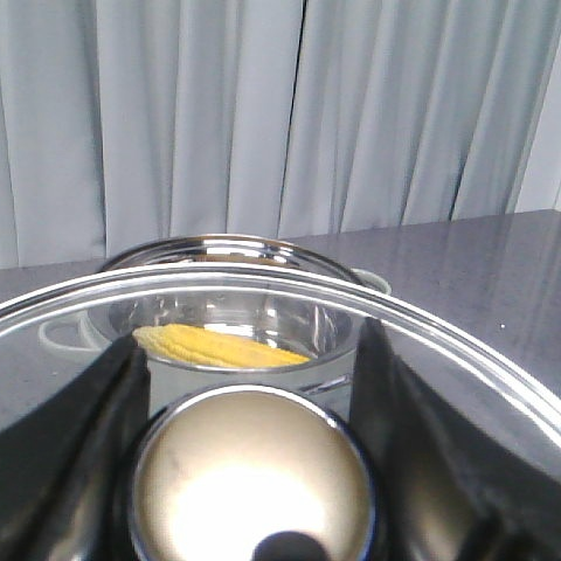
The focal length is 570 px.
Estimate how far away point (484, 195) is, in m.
1.139
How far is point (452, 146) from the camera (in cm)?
104.4
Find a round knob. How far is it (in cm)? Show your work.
Position in the image: (251, 479)
Endpoints: (133, 472), (369, 472)
Span in pixels = 369 - 133 = 236 px
Actual span ~ 3.9 cm
Depth = focal length * actual span / span in pixels = 570 * 3.9 / 236 = 9.4 cm
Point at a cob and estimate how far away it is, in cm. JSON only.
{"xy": [221, 346], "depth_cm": 49.5}
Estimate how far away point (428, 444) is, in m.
0.087
